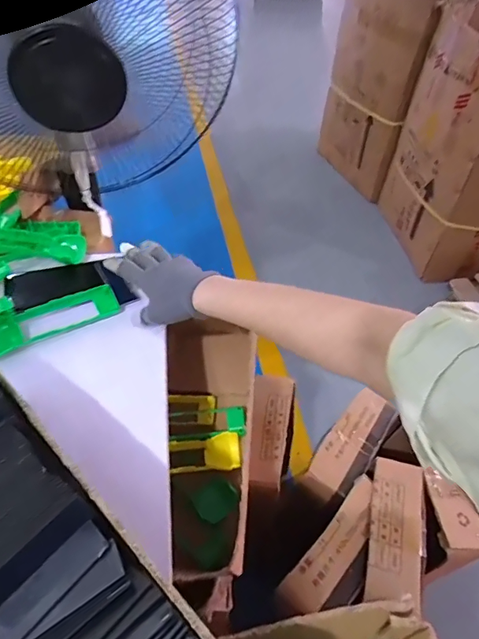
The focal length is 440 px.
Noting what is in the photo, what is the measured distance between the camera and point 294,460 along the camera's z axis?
1179 mm

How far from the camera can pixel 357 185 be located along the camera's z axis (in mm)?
1883

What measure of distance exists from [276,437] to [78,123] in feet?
1.759

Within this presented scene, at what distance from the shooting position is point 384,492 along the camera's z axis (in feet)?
2.207

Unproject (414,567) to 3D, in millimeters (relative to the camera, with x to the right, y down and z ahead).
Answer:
(244, 345, 626)

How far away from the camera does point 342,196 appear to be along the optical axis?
1573mm

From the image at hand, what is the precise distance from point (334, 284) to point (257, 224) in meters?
0.423

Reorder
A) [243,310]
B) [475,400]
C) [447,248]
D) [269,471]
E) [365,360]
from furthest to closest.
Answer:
[447,248] → [269,471] → [243,310] → [365,360] → [475,400]

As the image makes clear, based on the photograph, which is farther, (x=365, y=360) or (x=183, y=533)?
(x=183, y=533)

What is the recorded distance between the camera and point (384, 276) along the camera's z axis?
4.950 feet

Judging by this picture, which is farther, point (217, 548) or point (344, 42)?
point (344, 42)

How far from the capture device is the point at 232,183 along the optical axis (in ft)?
5.980

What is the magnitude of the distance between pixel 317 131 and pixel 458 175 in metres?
0.815

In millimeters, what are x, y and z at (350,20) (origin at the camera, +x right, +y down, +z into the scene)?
(360, -971, 1393)

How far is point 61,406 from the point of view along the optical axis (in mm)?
497

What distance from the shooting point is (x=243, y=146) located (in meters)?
1.727

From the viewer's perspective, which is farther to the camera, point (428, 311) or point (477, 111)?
point (477, 111)

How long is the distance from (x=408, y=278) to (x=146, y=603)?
1366 millimetres

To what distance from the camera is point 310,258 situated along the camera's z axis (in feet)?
5.545

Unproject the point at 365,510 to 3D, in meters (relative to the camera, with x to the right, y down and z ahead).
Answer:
(0.185, 0.280, 0.658)

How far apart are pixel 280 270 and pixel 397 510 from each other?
1.258 meters

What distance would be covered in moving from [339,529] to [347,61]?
1.497 m

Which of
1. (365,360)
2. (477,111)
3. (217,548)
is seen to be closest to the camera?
(365,360)
